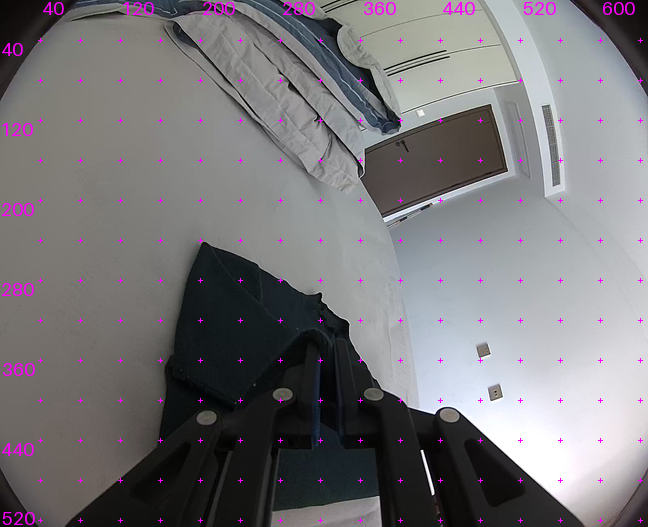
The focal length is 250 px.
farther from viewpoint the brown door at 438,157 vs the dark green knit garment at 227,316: The brown door.
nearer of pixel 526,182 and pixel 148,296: Pixel 148,296.
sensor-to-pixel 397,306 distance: 1.04 metres.
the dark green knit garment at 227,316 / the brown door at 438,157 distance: 3.07 metres.
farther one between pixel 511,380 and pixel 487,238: Pixel 487,238.
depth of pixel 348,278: 0.66 metres.
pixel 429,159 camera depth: 2.52 metres.
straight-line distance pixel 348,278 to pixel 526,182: 3.23 metres.
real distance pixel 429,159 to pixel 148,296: 3.09 metres.
